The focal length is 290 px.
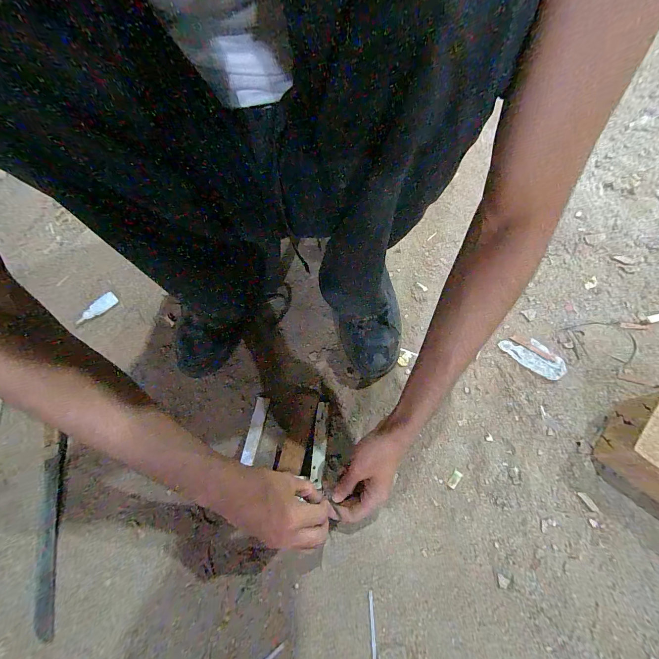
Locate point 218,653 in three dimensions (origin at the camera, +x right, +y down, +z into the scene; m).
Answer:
(-0.138, 0.404, 0.367)

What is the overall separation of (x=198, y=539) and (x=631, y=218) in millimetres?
985

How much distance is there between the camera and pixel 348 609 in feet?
1.229

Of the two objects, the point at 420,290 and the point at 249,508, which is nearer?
the point at 249,508

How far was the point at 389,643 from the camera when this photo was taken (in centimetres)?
35.8

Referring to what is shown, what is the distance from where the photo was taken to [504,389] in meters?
0.479

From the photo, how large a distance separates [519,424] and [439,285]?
0.267m

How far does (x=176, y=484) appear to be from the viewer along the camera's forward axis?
1.445 ft

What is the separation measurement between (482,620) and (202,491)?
1.315 ft

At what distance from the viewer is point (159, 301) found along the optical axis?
1.861 ft

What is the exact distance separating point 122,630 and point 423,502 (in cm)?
42.5

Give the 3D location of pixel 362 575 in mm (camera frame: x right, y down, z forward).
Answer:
(44, 324, 388)

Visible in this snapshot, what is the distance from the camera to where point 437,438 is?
1.484 feet

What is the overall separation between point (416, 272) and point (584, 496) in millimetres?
421

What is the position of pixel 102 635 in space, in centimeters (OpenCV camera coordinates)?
(-29.2, 39.3, 37.8)

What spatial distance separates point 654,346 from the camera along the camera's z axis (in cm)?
48.9

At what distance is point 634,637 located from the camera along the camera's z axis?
34.7 cm

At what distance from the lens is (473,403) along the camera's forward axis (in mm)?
471

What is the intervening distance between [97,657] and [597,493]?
2.265ft

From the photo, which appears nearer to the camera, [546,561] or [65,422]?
[546,561]

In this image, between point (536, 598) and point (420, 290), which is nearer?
point (536, 598)
